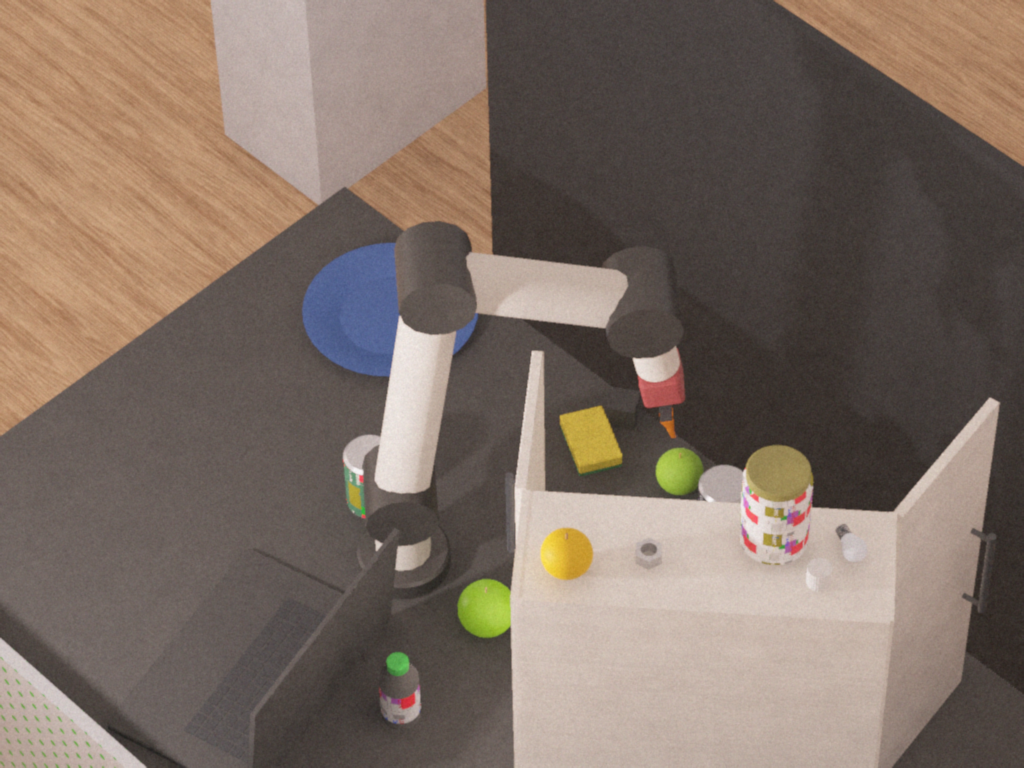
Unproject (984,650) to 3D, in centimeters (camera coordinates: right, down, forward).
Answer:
(74.0, 41.7, 578.0)

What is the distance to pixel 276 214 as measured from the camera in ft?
21.553

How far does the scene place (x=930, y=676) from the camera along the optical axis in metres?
4.985

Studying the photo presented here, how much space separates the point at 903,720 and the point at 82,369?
75.84 inches

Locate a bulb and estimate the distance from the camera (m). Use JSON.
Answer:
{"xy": [851, 544], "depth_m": 4.478}

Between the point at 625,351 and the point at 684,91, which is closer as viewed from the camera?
the point at 625,351

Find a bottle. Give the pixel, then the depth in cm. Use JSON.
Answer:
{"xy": [399, 692], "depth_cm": 502.3}

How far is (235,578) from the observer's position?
17.210ft

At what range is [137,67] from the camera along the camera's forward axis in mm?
6808

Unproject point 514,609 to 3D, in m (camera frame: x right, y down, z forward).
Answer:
(0.003, 0.274, 4.484)

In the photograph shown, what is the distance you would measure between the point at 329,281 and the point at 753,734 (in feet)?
4.152

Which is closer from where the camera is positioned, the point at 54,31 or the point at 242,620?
the point at 242,620

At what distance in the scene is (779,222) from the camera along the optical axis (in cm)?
550.5

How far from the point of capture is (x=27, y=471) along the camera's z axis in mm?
5390

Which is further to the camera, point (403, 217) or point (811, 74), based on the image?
point (403, 217)

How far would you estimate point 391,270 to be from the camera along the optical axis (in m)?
5.620

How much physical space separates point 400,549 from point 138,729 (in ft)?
1.458

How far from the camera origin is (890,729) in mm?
4943

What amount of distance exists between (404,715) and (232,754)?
0.241 metres
